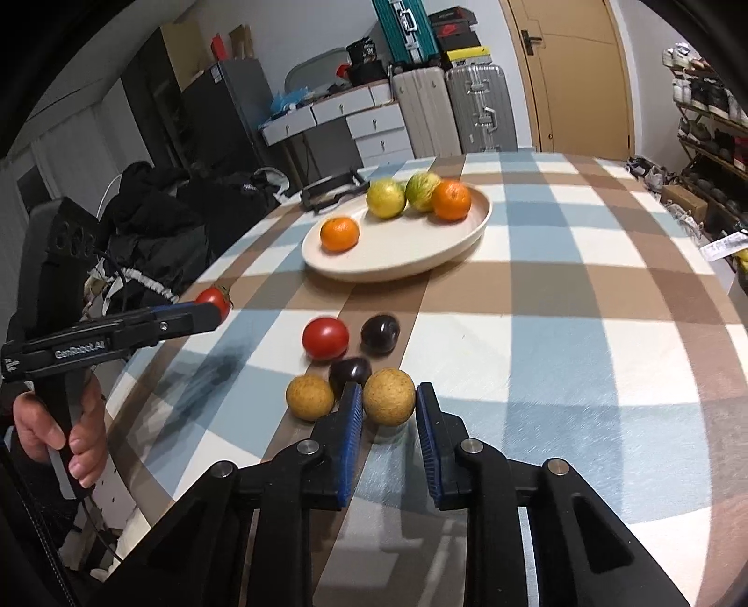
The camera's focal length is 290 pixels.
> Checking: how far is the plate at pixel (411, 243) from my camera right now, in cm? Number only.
27.2
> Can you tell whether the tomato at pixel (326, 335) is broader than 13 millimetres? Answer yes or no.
Yes.
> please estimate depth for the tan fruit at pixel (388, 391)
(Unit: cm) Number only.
11.8
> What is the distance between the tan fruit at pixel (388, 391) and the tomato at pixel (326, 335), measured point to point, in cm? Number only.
7.4
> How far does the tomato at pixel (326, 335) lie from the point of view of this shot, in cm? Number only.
17.7
